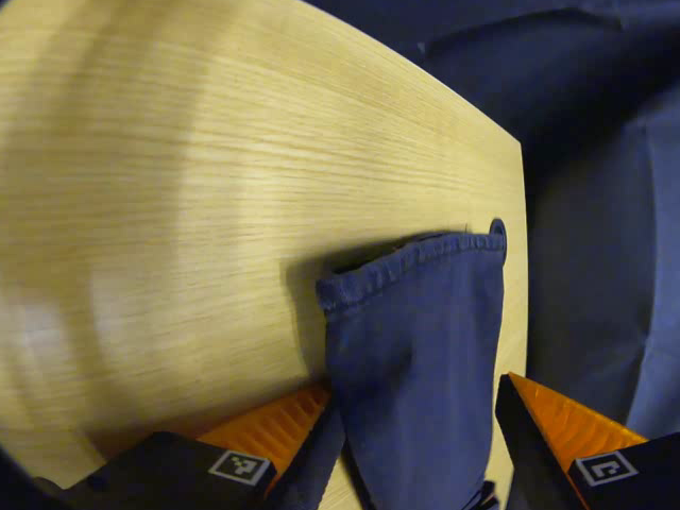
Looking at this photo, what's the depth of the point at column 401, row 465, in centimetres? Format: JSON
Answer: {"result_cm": 16.5}
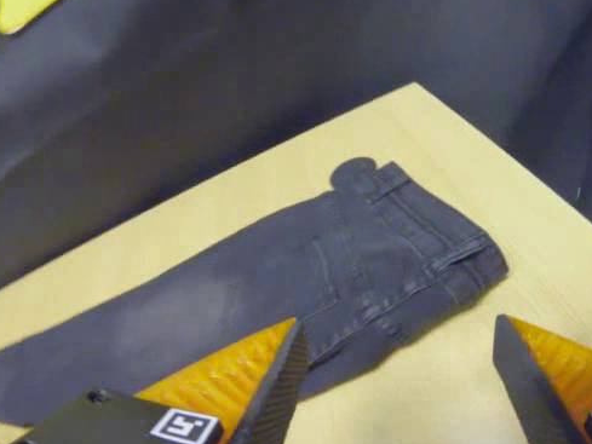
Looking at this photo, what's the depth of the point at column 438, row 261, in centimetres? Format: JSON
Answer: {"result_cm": 26.1}
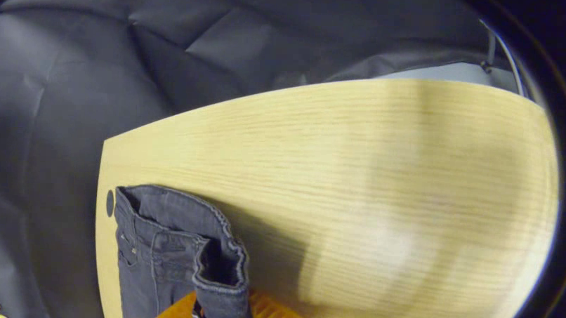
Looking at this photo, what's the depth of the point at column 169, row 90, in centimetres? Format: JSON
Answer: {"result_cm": 59.8}
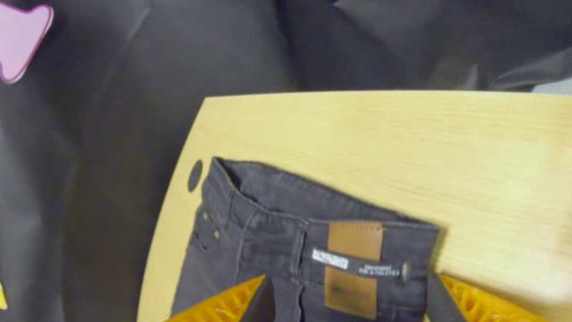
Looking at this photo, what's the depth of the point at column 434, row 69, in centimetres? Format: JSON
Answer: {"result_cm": 87.1}
